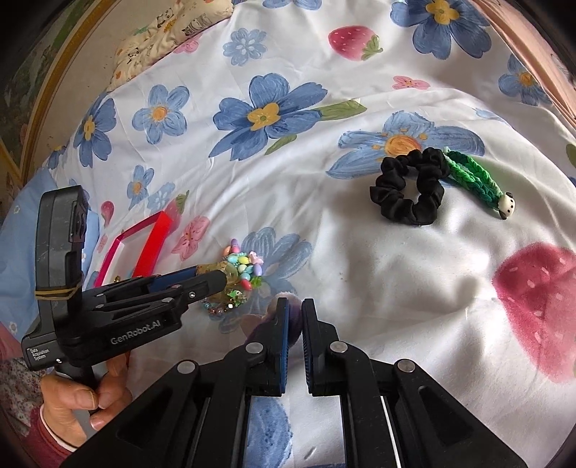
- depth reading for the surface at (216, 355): 159 mm
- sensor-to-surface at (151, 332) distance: 97 mm
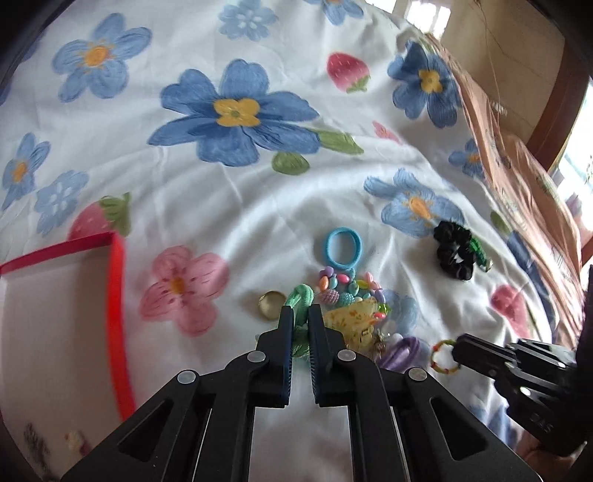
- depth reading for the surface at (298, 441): 108 mm
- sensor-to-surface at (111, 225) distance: 172 mm
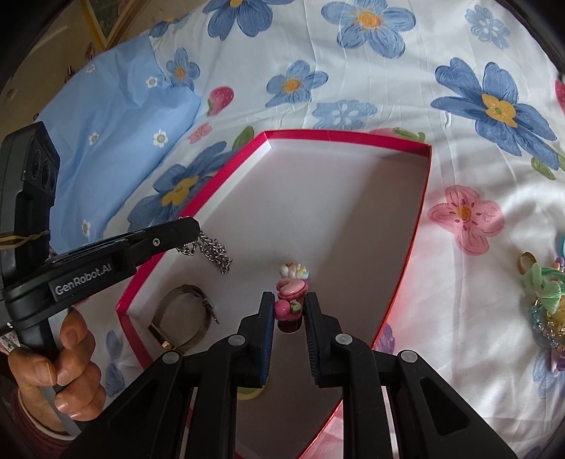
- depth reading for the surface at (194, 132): 496 mm
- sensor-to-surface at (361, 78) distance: 315 mm
